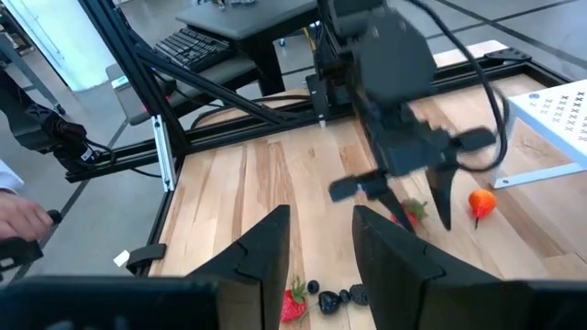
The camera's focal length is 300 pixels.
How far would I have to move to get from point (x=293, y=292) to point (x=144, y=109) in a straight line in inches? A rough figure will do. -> about 23 in
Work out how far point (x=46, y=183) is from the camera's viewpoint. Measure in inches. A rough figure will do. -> about 92 in
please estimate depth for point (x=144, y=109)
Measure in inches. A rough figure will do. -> about 27 in
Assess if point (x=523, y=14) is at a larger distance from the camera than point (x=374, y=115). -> yes
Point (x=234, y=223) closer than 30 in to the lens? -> yes
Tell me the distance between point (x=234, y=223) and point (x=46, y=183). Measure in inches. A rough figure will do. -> about 104 in
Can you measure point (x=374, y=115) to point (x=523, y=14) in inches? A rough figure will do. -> about 131 in
